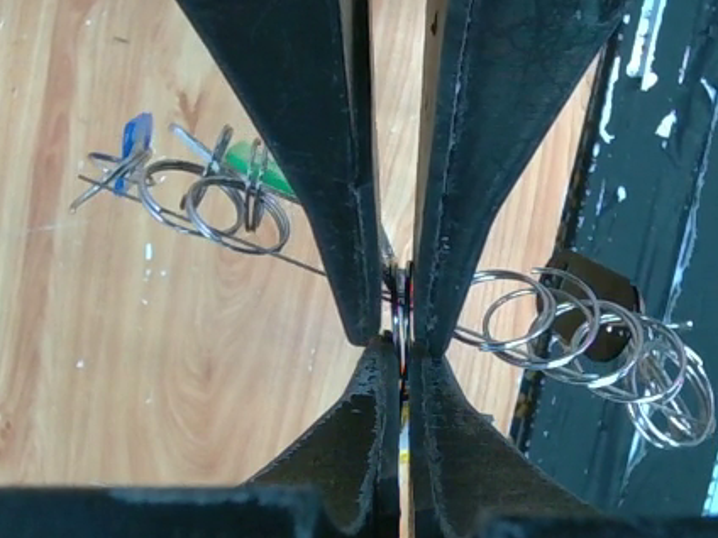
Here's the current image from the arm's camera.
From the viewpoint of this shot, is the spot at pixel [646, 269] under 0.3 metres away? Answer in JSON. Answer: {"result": false}
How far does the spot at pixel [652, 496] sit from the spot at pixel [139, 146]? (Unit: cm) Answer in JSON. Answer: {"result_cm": 35.0}
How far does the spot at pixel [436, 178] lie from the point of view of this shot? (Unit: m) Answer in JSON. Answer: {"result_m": 0.094}
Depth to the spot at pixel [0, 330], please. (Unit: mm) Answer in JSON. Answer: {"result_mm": 390}
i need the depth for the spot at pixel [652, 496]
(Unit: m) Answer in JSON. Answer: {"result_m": 0.425}
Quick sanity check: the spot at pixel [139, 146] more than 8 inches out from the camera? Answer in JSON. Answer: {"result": true}
